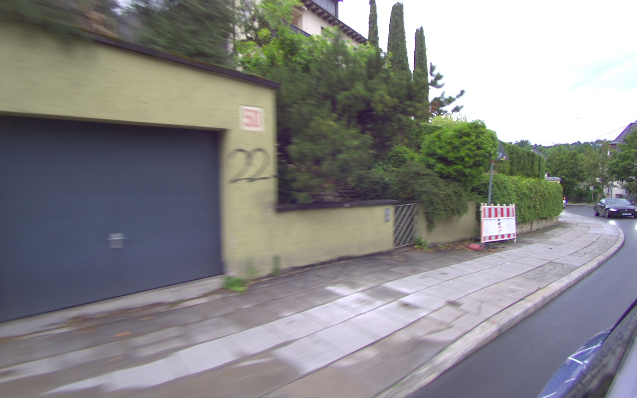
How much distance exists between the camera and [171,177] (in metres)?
4.49

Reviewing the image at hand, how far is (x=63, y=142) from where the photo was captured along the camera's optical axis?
12.3 feet

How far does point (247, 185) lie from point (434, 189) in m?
4.63

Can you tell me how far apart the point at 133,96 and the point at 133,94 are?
3 centimetres

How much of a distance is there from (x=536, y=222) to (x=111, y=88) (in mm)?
14315

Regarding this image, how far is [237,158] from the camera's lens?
15.6 feet

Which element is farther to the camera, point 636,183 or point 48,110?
point 636,183

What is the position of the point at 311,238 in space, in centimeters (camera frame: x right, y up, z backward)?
(-6, -73, -568)

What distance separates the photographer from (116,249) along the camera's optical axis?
161 inches

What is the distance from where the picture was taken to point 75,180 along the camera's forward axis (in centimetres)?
381

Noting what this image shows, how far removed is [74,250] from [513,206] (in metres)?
10.2

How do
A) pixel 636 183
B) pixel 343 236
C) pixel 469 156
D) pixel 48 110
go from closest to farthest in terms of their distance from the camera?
pixel 48 110, pixel 343 236, pixel 469 156, pixel 636 183

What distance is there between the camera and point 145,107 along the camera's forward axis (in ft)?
13.0

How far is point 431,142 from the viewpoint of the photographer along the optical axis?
8.76 m

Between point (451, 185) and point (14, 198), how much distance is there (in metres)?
7.97

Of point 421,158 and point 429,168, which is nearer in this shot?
point 429,168

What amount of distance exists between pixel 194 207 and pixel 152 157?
849 millimetres

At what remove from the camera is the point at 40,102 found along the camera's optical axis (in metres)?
3.36

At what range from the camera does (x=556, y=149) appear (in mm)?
52566

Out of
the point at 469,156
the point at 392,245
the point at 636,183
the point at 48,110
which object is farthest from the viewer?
the point at 636,183

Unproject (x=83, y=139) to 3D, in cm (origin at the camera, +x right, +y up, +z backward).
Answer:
(-269, 63, -383)

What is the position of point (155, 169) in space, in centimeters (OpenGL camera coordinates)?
(-210, 32, -434)

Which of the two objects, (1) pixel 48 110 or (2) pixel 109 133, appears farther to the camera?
(2) pixel 109 133
